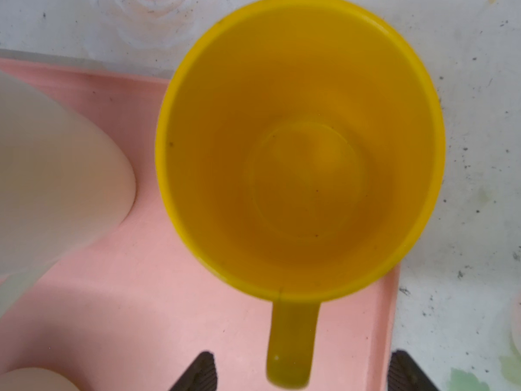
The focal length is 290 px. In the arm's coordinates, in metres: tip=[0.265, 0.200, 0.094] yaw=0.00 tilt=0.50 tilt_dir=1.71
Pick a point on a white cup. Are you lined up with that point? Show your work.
White cup: at (14, 181)
Going straight down, the gripper lands at: (298, 365)
Offset right in the image ≈ -0.092 m
Offset up in the image ≈ 0.057 m
Image right, in the arm's axes = (cos(yaw), sin(yaw)) = (cos(0.00), sin(0.00)) = (1.000, 0.000)
Image up, in the arm's axes = (-sin(yaw), cos(yaw)) = (0.000, 1.000)
Move = offset right × image right + offset up × image up = -0.092 × (1.000, 0.000) + 0.057 × (0.000, 1.000) = (-0.092, 0.057) m
Target = tip + move = (0.265, 0.200) + (-0.092, 0.057) = (0.173, 0.257) m
Distance to move = √((-0.092)² + 0.057²) = 0.108 m
Lined up (within 0.02 m)? 0.108 ≥ 0.02, so no
